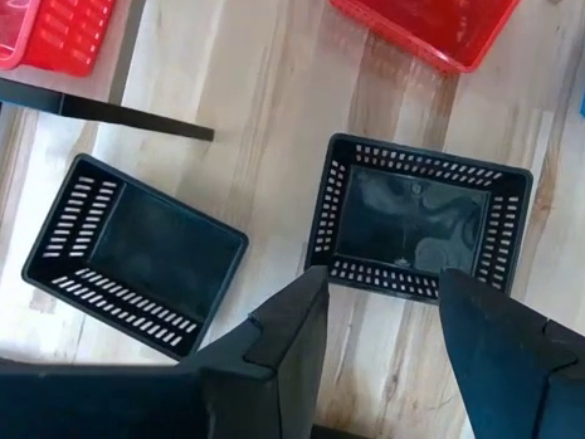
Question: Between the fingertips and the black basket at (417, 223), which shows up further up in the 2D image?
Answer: The black basket at (417, 223)

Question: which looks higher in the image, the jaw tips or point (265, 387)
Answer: The jaw tips

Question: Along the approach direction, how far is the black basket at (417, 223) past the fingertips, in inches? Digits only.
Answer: 9.6

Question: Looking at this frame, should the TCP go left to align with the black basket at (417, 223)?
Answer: No

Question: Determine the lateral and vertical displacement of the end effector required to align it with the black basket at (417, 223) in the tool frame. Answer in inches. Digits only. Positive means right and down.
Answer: [1.8, 2.9]

